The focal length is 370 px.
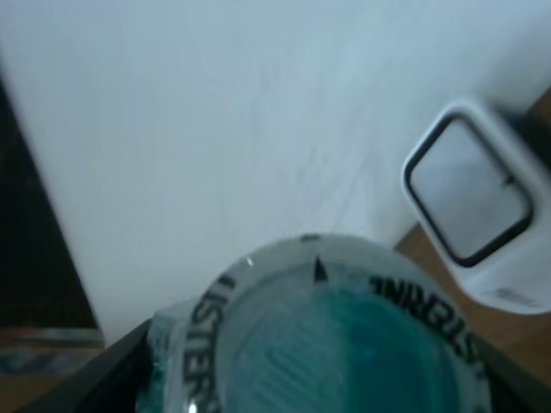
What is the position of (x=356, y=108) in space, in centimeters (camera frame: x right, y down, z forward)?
(6.6, -7.9, 29.7)

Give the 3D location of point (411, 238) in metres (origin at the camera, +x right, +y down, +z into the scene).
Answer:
(0.151, 0.035, 0.403)

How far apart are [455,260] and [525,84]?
0.491ft

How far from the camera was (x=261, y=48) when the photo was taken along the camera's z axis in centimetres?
25.6

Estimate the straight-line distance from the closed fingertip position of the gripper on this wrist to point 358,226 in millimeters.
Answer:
342

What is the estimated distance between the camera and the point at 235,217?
1.356 ft

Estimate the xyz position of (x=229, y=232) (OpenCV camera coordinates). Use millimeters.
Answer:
(-52, 30, 435)

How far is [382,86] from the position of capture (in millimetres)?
279

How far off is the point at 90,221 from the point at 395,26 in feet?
1.17

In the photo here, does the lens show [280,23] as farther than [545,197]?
Yes

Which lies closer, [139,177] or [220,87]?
[220,87]

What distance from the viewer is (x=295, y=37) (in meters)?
0.25

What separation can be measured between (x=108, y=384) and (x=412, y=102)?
0.937 ft

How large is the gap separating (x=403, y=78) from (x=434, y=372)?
9.92 inches

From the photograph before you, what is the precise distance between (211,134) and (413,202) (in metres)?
0.17

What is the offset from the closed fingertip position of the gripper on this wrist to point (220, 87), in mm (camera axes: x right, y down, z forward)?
(-47, -123, 185)

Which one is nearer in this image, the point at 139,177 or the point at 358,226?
the point at 139,177

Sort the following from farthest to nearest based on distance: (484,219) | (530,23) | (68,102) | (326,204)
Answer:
(326,204)
(68,102)
(530,23)
(484,219)

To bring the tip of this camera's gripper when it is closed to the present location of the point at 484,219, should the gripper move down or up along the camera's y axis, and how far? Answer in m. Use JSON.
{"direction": "up", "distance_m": 0.027}

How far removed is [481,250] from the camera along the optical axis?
212mm

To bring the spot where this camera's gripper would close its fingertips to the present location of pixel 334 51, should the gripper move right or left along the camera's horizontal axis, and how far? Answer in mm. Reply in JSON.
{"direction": "right", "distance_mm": 35}

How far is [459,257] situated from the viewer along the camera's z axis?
9.01 inches

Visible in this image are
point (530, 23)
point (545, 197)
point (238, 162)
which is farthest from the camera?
point (238, 162)

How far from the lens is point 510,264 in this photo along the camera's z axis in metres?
0.20

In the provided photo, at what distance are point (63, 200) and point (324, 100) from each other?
0.28m

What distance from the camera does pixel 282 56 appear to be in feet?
0.86

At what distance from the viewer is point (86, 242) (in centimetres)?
45.2
